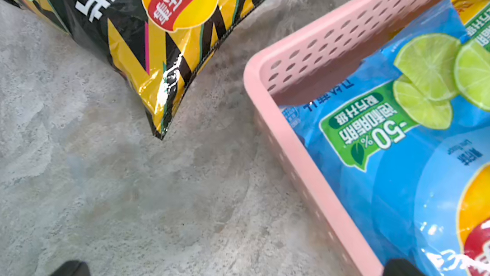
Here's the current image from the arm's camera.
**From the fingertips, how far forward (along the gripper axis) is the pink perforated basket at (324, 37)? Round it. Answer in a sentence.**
The pink perforated basket at (324, 37) lies ahead of the gripper tips, along the gripper axis, by 0.15 metres.

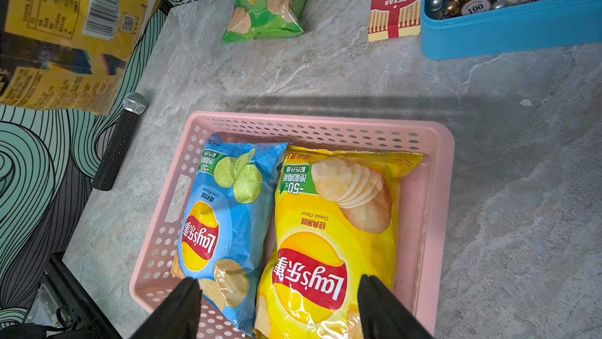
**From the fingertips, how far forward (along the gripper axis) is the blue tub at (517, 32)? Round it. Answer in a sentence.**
The blue tub at (517, 32) lies ahead of the gripper tips, along the gripper axis, by 0.20 metres.

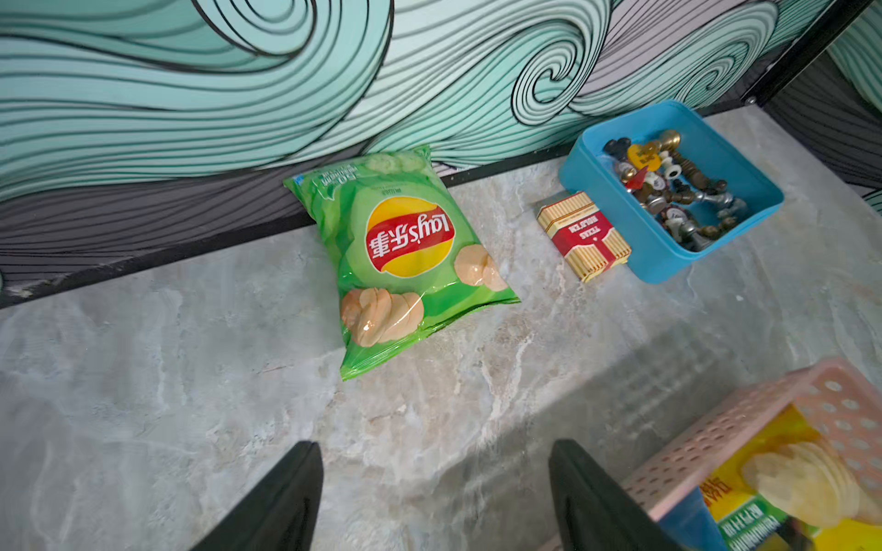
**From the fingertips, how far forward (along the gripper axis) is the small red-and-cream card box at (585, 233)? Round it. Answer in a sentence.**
The small red-and-cream card box at (585, 233) lies ahead of the gripper tips, along the gripper axis, by 0.28 metres.

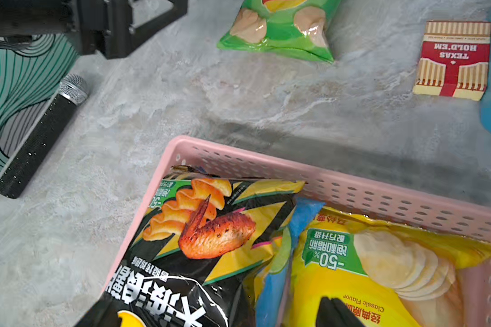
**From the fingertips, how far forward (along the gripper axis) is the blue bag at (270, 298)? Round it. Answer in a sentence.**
The blue bag at (270, 298) lies ahead of the gripper tips, along the gripper axis, by 0.12 metres.

